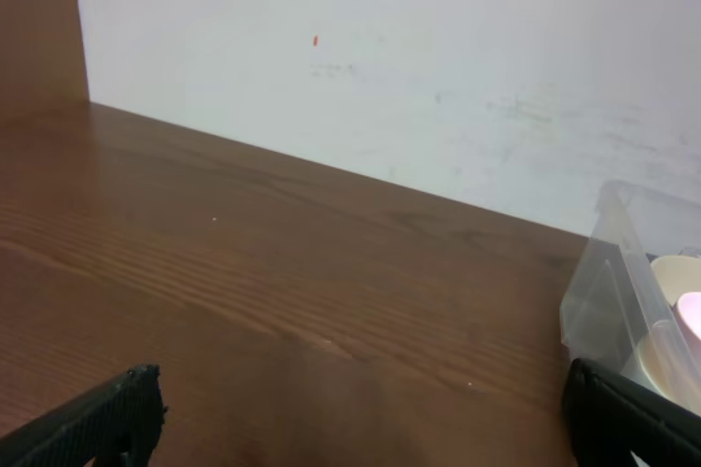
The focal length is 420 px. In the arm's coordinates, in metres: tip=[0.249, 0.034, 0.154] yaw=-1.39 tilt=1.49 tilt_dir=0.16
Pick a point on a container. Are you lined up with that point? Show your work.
Container: pixel (605, 292)
Where the gripper would land if it went straight down: below the picture
Offset right in the picture ≈ 0.217 m
Offset up in the picture ≈ 0.190 m
Picture right, in the arm's axes = (cos(yaw), sin(yaw)) = (cos(-1.39), sin(-1.39)) = (0.180, -0.984)
Picture up, in the arm's axes = (-sin(yaw), cos(yaw)) = (0.984, 0.180)
Move = offset right * picture right + offset up * picture up = 0.217 * (0.180, -0.984) + 0.190 * (0.984, 0.180) = (0.226, -0.179) m
Goal = tip + move = (0.249, 0.034) + (0.226, -0.179) = (0.475, -0.145) m
Distance to move = sqrt(0.226^2 + (-0.179)^2) = 0.288 m
Lined up (within 0.02 m)? 0.288 >= 0.02, so no
